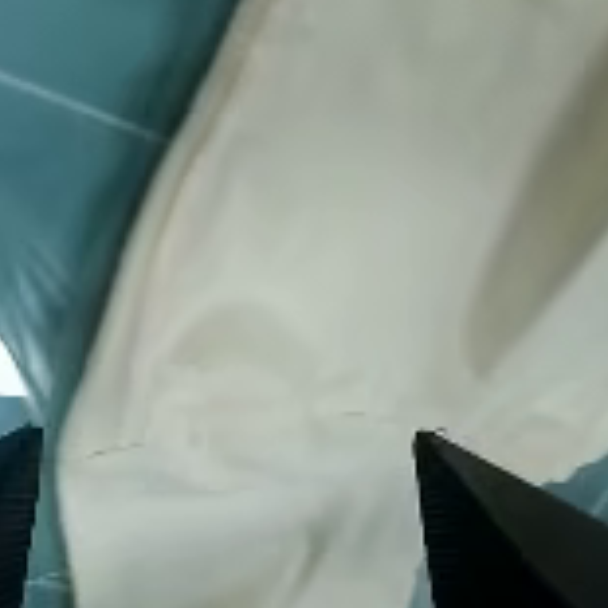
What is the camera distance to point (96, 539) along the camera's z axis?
0.779 feet

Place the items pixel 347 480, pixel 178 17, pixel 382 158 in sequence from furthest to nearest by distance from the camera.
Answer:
pixel 347 480 → pixel 382 158 → pixel 178 17

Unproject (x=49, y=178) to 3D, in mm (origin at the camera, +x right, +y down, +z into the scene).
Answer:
(-45, -22, 166)

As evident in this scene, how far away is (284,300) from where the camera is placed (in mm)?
232

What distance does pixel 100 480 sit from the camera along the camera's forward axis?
0.734 ft

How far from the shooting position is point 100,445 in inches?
8.52

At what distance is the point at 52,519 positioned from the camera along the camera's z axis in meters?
0.221

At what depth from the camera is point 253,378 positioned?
0.242 m

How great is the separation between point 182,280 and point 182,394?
0.035m

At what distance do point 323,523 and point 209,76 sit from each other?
0.186 m

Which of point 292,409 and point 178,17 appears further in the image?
point 292,409

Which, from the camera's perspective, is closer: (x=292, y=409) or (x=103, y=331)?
(x=103, y=331)

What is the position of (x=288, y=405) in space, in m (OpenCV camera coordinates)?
(-0.004, 0.028, 0.261)

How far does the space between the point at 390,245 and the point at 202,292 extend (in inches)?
2.42

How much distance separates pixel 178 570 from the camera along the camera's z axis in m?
0.275

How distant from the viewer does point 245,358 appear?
23.5cm

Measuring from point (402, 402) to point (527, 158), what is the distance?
0.086 metres

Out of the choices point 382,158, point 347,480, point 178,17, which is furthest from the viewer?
point 347,480

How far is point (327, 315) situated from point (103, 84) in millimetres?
104

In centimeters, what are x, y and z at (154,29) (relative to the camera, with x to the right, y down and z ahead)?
(-2.6, -4.8, 16.3)

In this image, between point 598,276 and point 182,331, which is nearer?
point 182,331

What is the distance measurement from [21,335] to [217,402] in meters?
0.067

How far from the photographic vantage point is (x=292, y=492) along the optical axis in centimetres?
29.1
